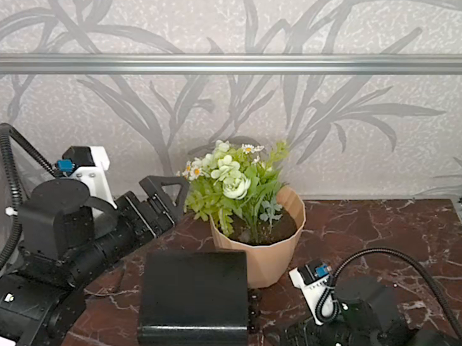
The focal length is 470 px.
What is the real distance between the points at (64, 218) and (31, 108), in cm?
72.1
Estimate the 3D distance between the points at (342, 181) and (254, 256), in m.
0.452
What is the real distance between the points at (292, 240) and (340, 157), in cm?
37.2
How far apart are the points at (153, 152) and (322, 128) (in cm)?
41.8
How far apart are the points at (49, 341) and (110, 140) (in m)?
0.761
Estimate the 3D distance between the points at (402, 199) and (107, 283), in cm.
79.1
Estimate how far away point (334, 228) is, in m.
1.178
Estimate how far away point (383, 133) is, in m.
1.124
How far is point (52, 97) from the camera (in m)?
1.038
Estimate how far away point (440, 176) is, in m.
1.219
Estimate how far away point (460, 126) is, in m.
1.109
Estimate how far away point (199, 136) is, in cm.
112.7
